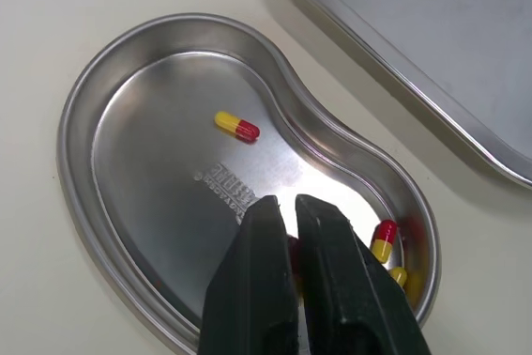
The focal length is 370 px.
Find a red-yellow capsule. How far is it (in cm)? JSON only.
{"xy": [229, 122], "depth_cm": 17.8}
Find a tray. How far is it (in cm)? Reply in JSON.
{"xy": [159, 186], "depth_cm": 17.0}
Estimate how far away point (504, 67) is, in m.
0.198
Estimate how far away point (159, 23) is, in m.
0.182
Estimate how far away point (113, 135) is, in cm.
17.7
